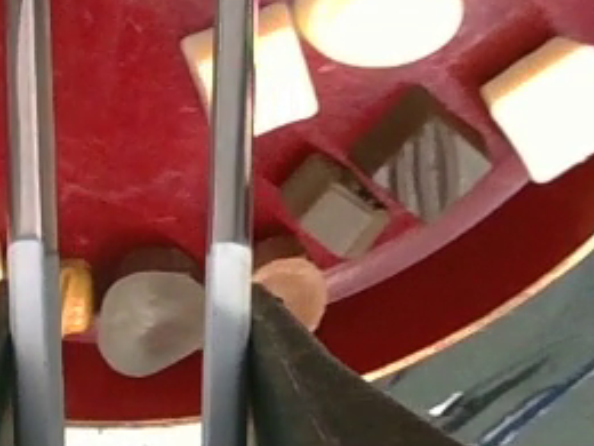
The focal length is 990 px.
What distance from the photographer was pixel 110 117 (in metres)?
0.24

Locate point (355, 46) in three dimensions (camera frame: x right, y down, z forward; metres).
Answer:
(0.013, -0.041, 0.233)

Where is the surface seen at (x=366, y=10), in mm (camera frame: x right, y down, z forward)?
(15, -49, 229)

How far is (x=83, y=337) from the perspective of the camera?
0.26 m

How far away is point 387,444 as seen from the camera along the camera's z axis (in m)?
0.09

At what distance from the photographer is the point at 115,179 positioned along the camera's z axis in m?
0.25

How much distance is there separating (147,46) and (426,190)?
0.255 ft

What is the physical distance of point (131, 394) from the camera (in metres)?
0.26

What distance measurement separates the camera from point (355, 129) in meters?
0.25

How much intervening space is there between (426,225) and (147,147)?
78 mm

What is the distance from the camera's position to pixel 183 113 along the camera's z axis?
244mm

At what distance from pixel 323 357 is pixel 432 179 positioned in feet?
0.47

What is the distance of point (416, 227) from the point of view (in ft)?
0.89

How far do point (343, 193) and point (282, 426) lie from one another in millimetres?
146

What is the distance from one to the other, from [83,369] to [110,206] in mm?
45

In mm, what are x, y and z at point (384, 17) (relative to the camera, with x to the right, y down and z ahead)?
(19, -48, 231)

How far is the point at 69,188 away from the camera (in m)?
0.25

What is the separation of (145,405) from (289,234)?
5.9 centimetres
